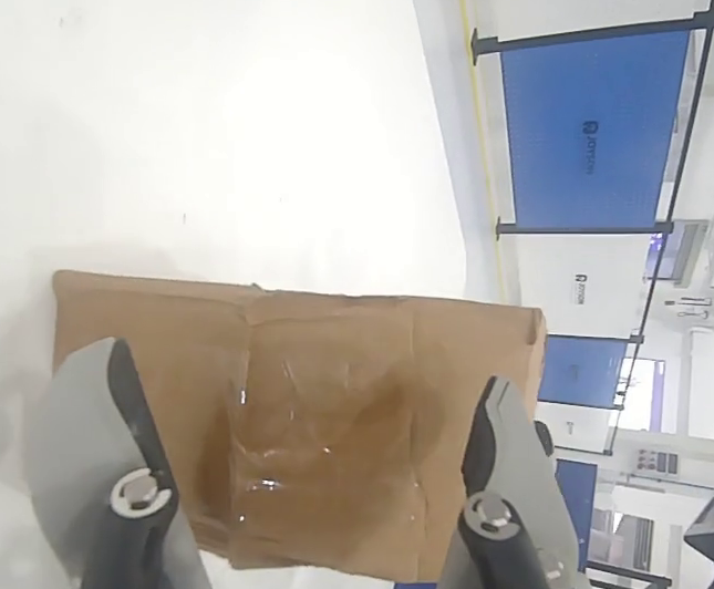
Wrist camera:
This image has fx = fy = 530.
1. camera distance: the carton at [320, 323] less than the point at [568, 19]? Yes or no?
yes
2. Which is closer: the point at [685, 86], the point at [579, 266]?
the point at [685, 86]
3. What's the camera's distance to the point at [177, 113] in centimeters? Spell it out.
twenty-two centimetres
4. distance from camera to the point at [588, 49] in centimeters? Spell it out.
three hundred six centimetres
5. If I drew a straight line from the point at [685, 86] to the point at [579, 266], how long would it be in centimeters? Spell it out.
one hundred fifty-five centimetres
